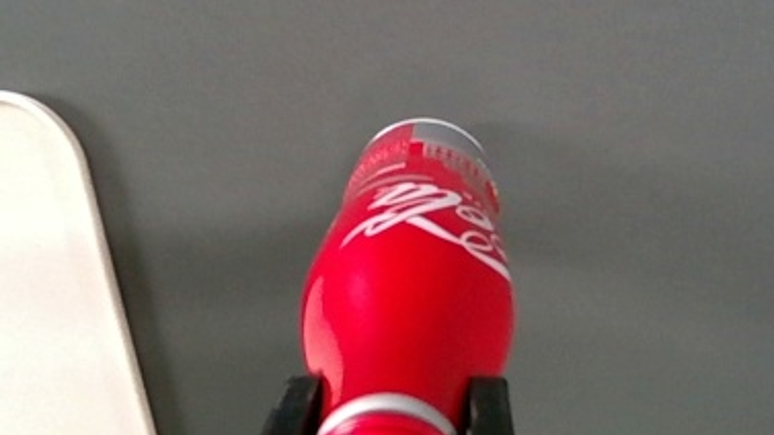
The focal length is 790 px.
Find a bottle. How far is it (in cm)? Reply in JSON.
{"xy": [409, 310], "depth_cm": 16.2}
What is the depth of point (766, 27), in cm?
29.9
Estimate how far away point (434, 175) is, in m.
0.221
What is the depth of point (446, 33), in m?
0.306
